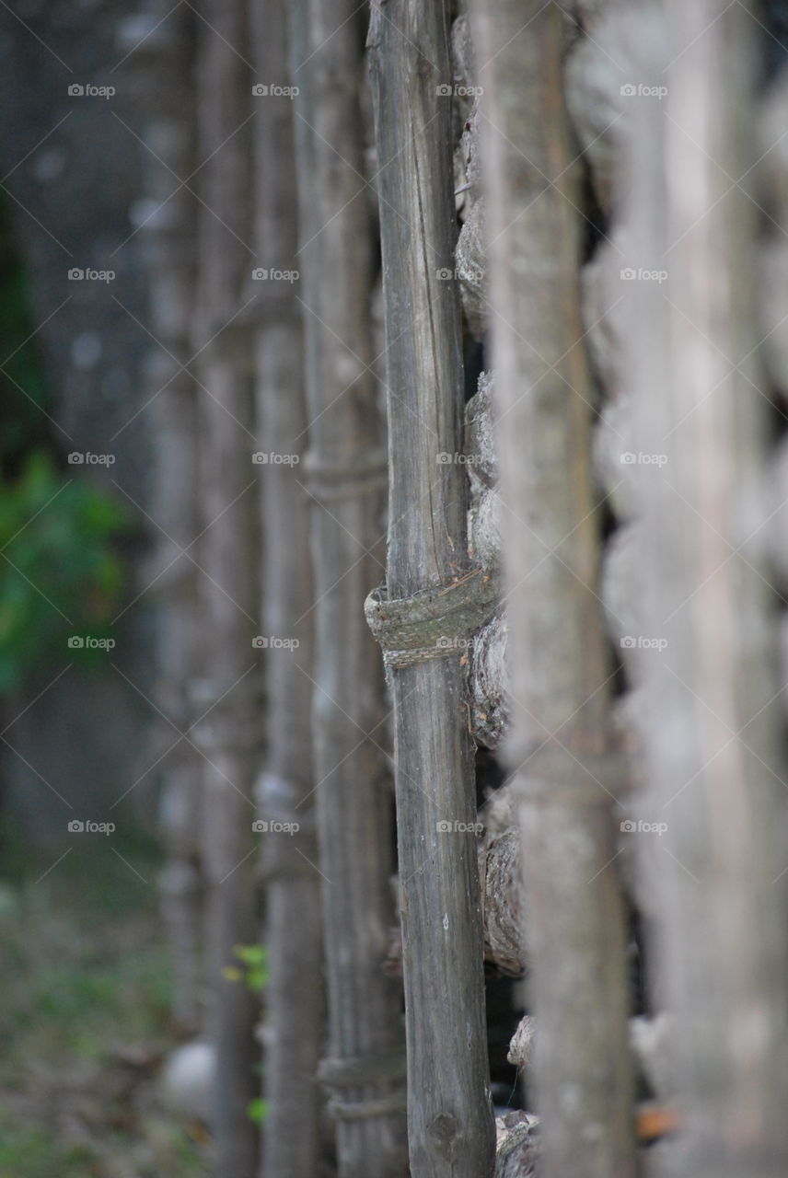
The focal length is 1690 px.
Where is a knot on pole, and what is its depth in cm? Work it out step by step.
Position in the image: (431, 618)
Edges: (376, 639), (497, 595)
Size in the image = √((497 - 376)² + (639 - 595)²) = 129 px
Real size ≈ 8.0 cm
Distance = focal length · real size / size in the image = 1690 · 8.0 / 129 = 104.8 cm
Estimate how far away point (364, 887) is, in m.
1.295
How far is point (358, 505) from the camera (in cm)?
133.2
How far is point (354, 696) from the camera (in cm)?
132.5
